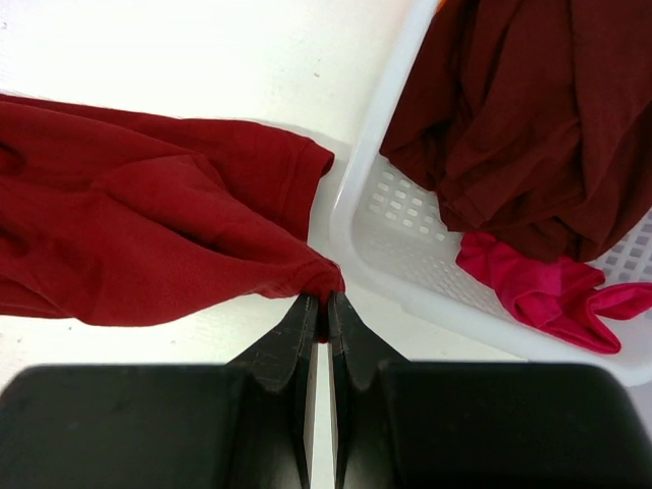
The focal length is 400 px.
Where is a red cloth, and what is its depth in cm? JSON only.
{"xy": [141, 218], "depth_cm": 24.6}
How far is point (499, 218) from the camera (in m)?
0.277
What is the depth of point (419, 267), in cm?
28.6
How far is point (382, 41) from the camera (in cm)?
30.9
